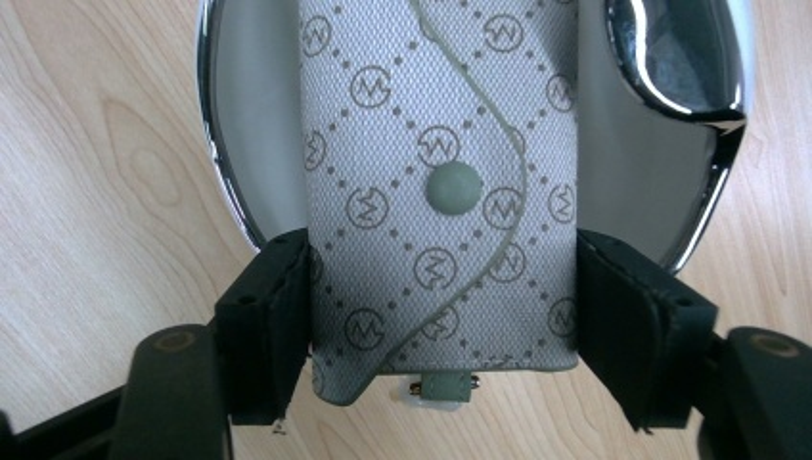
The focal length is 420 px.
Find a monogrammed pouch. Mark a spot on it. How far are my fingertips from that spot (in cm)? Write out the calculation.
Where the fingertips would meet: at (438, 253), depth: about 11.2 cm
Monogrammed pouch: at (435, 192), depth: about 8.1 cm
Forward = object depth - fingertip depth = 8.1 - 11.2 = -3.1 cm
Right of the fingertips: about -0.3 cm
Down from the fingertips: about -1.4 cm
Straight-line distance = sqrt(forward^2 + right^2 + down^2) = sqrt((-3.1)^2 + (-0.3)^2 + (-1.4)^2) = 3.4 cm
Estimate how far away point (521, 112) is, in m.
0.081
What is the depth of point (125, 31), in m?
0.152
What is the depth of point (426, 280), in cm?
8.3
